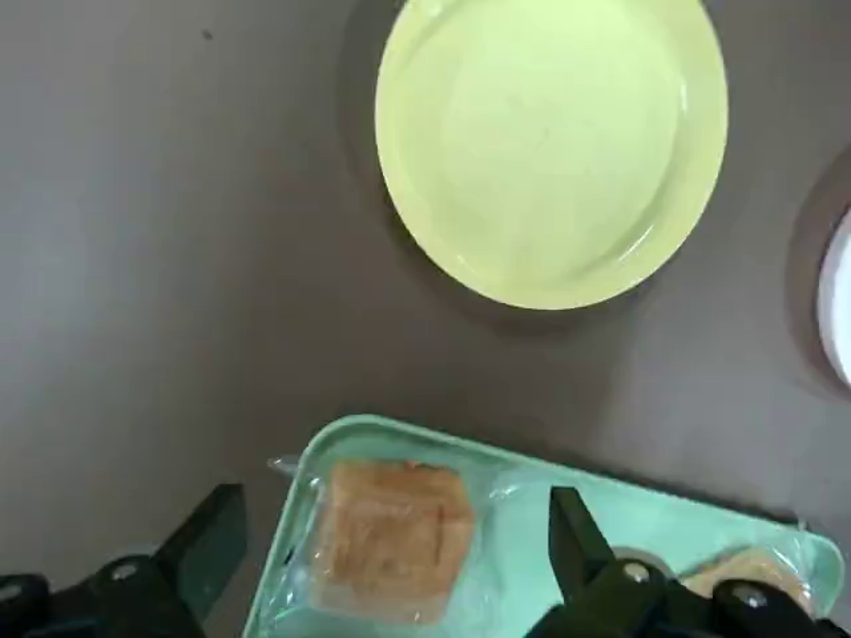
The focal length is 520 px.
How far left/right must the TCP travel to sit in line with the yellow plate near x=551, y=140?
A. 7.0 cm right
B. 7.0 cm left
A
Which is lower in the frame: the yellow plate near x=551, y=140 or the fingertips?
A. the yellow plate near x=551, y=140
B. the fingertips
B
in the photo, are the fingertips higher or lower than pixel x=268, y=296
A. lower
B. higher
A
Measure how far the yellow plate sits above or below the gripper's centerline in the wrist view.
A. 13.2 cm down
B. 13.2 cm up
B
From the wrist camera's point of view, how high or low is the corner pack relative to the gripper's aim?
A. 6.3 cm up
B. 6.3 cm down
B
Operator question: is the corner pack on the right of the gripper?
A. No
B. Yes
A
